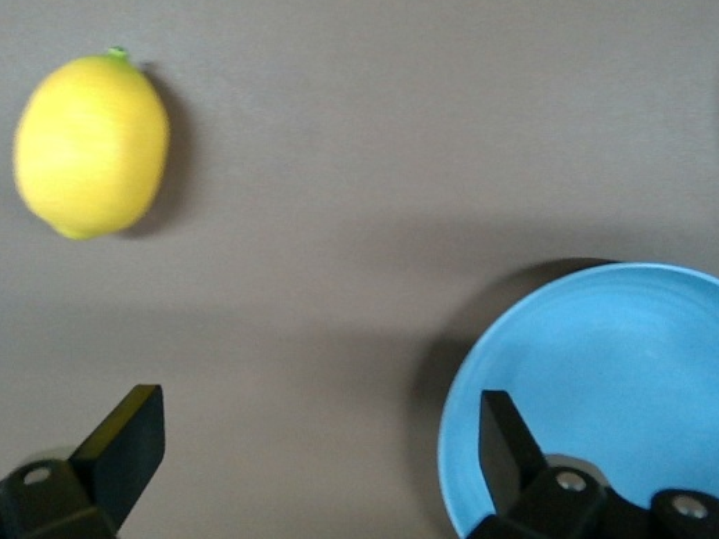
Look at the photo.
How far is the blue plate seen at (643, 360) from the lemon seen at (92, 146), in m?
Roughly 0.298 m

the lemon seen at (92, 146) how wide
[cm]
Roughly 6.7 cm

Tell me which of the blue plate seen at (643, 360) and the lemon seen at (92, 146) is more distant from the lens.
The blue plate

